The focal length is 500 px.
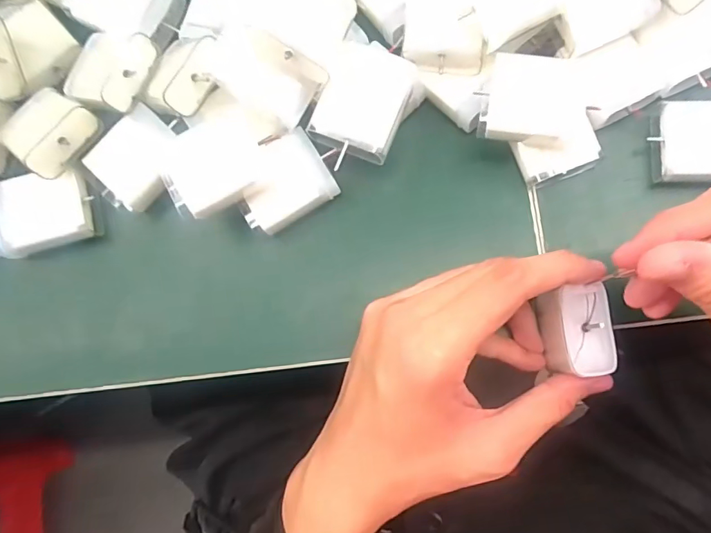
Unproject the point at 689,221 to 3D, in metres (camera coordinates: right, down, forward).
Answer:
(0.113, -0.015, 0.158)

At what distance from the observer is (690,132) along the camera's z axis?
0.828ft

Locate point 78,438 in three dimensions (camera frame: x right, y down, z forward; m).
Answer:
(-0.562, 0.355, 1.082)

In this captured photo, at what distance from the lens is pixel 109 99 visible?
0.277m

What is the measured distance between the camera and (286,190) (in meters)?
0.272

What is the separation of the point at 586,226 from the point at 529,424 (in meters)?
0.117

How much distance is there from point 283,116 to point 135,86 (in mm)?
84

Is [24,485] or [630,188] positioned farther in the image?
[24,485]

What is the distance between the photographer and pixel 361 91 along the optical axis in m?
0.256

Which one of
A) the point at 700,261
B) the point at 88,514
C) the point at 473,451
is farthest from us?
the point at 88,514

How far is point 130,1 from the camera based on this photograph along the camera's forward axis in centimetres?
30.7

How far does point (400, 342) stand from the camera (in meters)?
0.203

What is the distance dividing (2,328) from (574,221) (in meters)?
0.327

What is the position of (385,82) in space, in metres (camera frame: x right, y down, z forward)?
(0.016, -0.093, 0.255)

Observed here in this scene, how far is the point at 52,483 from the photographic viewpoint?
3.325ft

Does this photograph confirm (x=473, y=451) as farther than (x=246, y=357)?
No

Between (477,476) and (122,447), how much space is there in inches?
45.92

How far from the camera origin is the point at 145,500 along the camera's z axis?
119.8 centimetres

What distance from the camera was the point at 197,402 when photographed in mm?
457

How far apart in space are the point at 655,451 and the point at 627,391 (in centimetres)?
5.2

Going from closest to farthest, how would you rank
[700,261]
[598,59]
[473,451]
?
[700,261]
[473,451]
[598,59]

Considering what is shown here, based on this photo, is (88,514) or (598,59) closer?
(598,59)

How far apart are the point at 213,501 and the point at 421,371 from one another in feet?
1.025
